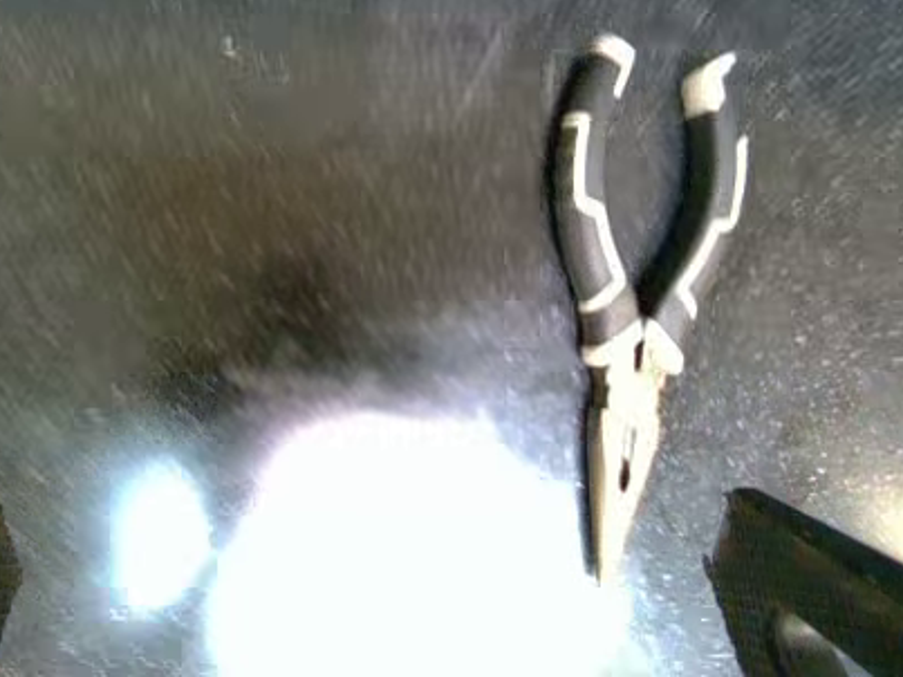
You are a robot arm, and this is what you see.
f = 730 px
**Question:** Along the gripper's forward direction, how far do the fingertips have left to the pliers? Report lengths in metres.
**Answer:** 0.121

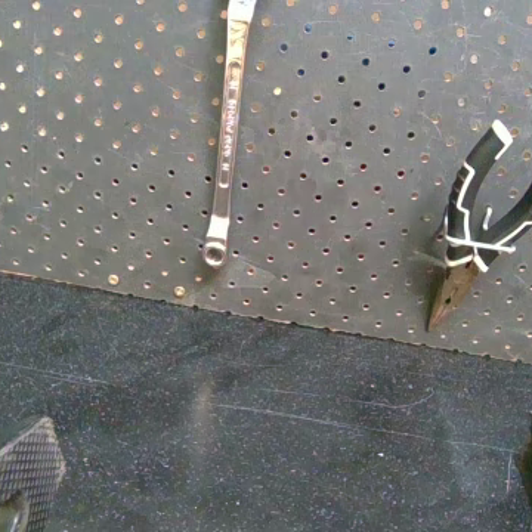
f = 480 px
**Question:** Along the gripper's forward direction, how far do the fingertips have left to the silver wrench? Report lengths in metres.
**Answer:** 0.236

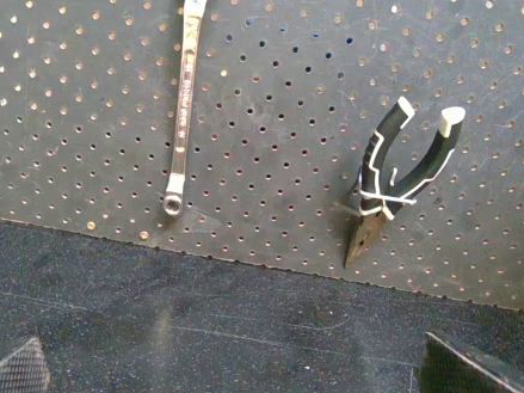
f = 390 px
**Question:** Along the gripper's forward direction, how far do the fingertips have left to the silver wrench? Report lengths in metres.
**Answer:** 0.243

